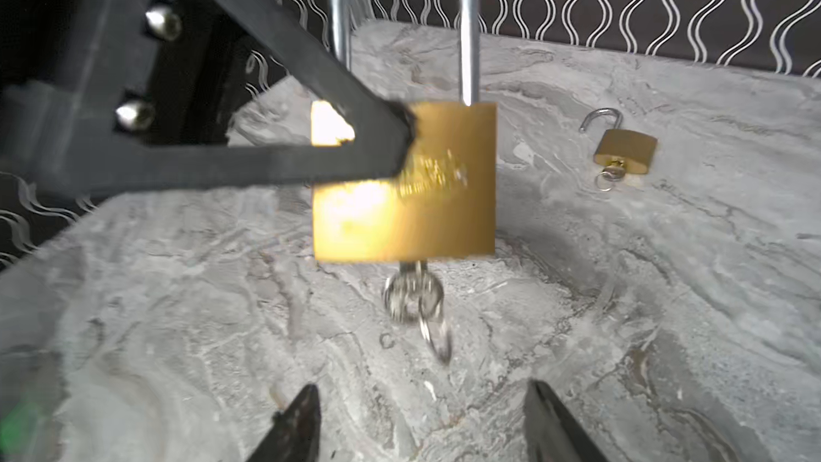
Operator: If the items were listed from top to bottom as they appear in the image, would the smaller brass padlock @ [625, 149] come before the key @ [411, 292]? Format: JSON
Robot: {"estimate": "yes"}
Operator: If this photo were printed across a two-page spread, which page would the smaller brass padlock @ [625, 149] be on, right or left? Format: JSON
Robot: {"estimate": "right"}
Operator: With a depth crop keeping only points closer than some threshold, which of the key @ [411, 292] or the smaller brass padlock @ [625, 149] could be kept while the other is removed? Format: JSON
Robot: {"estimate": "the key"}
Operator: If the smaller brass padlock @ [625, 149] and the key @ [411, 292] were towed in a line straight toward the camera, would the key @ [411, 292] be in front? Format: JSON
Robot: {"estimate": "yes"}
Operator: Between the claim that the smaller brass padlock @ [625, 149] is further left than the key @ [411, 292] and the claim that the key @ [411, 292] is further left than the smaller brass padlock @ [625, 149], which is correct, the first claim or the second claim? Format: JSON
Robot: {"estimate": "the second claim"}
